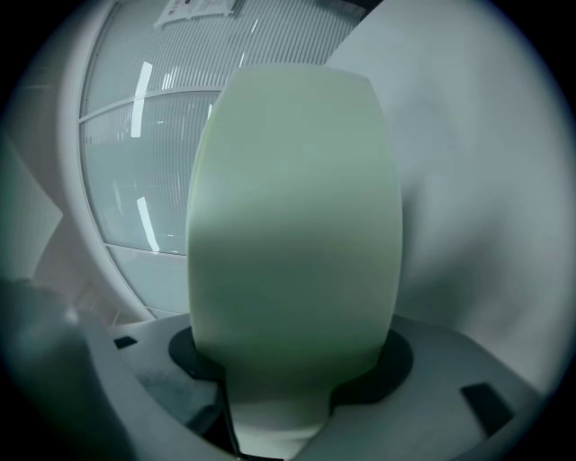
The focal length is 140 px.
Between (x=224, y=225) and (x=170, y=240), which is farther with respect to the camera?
(x=170, y=240)

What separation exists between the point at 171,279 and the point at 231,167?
143.4 cm

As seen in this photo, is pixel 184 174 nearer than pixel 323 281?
No

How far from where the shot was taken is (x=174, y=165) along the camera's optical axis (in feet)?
1.791

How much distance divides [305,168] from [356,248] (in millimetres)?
45

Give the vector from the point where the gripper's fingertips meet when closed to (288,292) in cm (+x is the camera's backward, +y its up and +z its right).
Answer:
(4.7, 2.6, 0.7)

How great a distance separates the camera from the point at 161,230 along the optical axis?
2.373 ft

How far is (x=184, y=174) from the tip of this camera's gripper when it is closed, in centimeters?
81.4

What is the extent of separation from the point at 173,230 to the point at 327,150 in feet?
3.390

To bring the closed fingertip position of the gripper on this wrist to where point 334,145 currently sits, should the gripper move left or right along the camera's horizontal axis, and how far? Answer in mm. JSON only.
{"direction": "right", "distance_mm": 31}

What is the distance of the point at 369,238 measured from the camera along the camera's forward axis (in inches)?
2.39

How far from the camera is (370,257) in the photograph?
6.1 cm

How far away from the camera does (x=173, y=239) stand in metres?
0.773

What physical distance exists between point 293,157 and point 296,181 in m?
0.013

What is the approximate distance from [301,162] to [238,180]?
31mm

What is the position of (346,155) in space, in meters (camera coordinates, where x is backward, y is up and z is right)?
(-0.061, 0.040, 0.029)

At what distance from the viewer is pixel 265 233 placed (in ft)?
0.195

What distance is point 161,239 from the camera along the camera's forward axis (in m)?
0.754

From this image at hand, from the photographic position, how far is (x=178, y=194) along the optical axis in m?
0.633

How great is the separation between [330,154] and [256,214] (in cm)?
4.7

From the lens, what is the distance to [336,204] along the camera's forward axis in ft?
0.199

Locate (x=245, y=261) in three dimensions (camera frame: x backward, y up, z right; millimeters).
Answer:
(-60, -13, -20)

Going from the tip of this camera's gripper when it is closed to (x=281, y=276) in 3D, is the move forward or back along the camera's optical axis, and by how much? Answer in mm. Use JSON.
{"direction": "back", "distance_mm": 47}

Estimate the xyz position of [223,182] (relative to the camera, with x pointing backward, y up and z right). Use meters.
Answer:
(-0.060, 0.025, -0.031)
